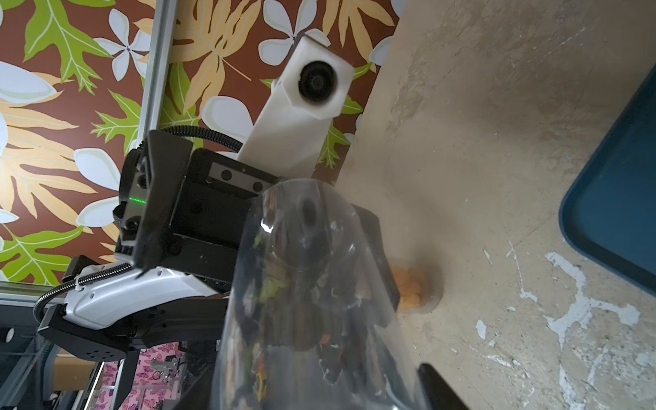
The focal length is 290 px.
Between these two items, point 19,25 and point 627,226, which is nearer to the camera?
point 627,226

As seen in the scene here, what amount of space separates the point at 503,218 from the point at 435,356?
17.0cm

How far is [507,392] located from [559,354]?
6.0 cm

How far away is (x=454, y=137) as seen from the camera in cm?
39.8

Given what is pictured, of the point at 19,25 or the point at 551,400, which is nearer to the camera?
the point at 551,400

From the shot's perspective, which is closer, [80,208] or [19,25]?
[19,25]

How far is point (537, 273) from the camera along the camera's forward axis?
0.274 meters

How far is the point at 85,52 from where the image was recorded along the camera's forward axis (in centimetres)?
49.2

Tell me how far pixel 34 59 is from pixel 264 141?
0.568 metres

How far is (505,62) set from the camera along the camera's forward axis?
354mm

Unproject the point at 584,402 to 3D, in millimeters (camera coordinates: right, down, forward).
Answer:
(197, 142, 224)

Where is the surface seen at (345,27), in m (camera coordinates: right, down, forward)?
(0.035, -0.343, 0.620)

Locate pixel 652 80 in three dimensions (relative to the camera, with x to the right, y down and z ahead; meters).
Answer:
(0.238, -0.085, 0.226)

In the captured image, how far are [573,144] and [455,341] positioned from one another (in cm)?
21.9

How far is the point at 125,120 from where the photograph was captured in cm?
54.7

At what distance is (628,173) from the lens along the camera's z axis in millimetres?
231

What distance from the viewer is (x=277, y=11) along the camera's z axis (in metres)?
0.567

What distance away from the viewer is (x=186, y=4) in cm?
51.5

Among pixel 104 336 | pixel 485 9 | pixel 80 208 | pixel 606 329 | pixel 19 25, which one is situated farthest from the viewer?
pixel 80 208

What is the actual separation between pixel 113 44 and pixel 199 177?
1.667 feet

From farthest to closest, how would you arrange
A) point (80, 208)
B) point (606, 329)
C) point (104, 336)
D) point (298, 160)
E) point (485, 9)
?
point (80, 208) → point (485, 9) → point (104, 336) → point (606, 329) → point (298, 160)

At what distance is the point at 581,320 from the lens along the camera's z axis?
238 millimetres

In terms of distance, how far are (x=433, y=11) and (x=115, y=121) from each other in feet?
1.970
